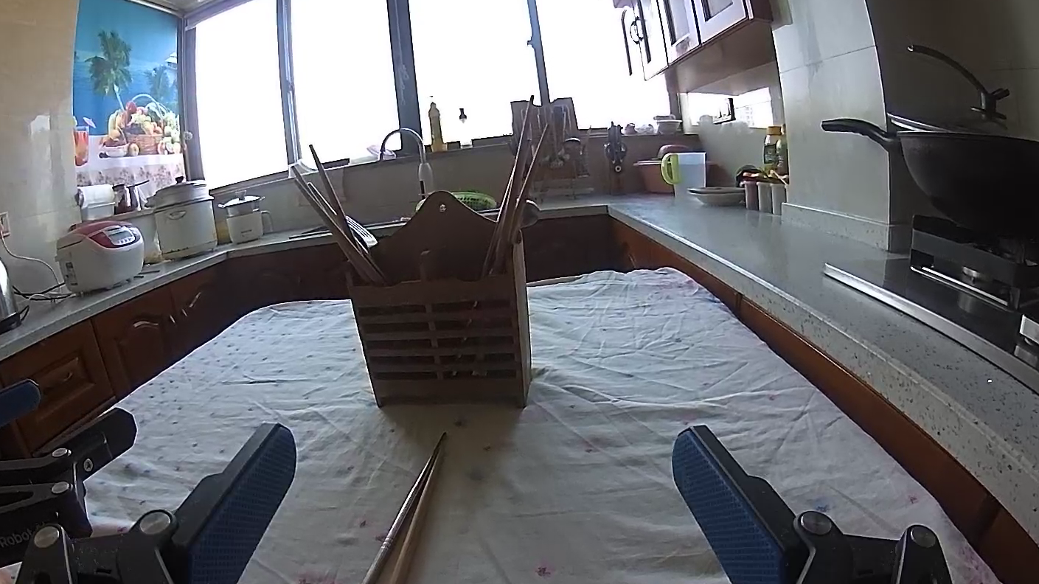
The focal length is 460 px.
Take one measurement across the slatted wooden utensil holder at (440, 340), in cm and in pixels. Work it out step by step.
Actual span ≈ 15.9 cm
Edges: (439, 231), (439, 402)
Apparent span = 402 − 231 = 171 px
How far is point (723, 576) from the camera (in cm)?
17.4
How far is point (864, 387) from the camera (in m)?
0.266
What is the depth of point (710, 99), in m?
1.602
